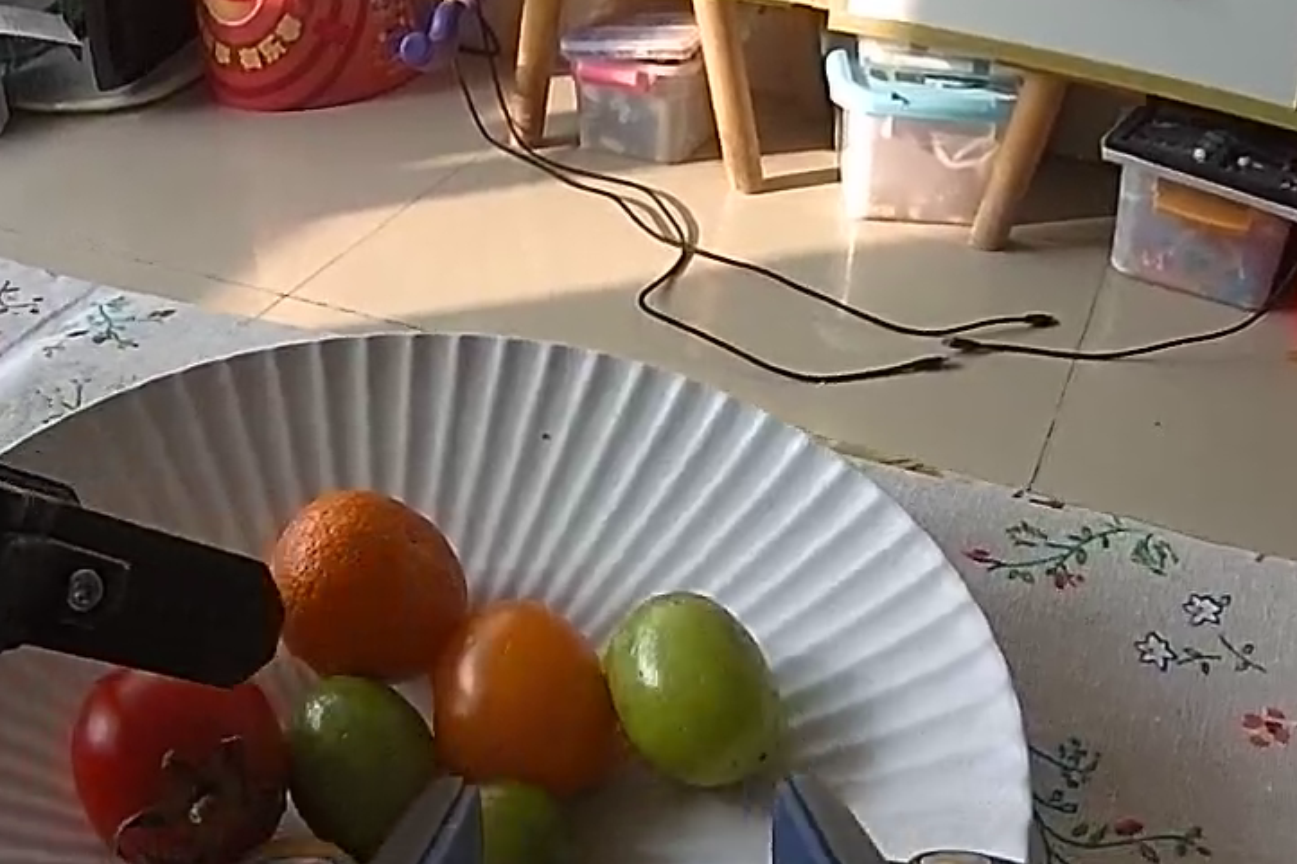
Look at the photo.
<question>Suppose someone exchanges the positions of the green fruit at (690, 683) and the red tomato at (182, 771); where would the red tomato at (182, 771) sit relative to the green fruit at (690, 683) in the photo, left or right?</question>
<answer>right</answer>
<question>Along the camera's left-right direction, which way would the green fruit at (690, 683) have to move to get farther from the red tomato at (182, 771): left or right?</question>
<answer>right</answer>
